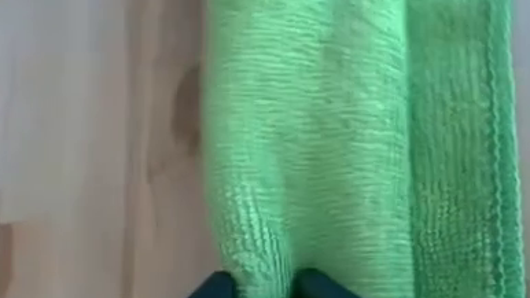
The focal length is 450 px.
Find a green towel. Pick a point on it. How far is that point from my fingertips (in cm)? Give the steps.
Where the fingertips would meet: pixel (263, 289), depth: about 10.9 cm
Green towel: pixel (361, 135), depth: about 10.4 cm
Ahead = object depth - fingertip depth = 10.4 - 10.9 = -0.5 cm
Right of the fingertips: about 2.3 cm
Down from the fingertips: about -3.7 cm
Straight-line distance = sqrt(ahead^2 + right^2 + down^2) = sqrt((-0.5)^2 + 2.3^2 + (-3.7)^2) = 4.4 cm
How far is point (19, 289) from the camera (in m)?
0.192
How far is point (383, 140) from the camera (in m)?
0.103
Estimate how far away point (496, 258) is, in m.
0.094
